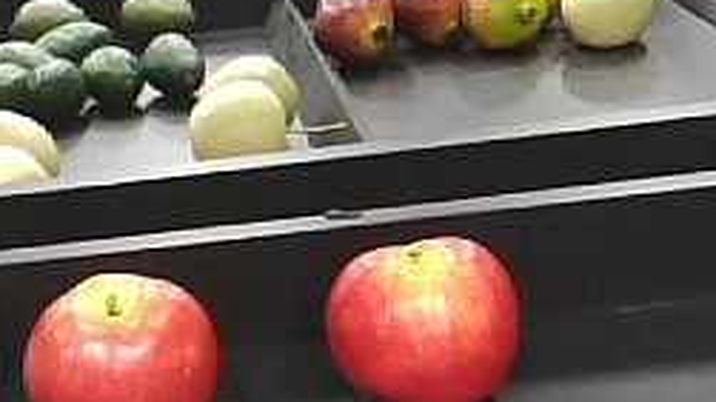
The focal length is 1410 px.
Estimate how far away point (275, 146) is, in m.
1.047
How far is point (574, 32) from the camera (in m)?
1.348
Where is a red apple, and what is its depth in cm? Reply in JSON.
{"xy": [121, 366], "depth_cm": 68.2}
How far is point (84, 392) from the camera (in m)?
0.684
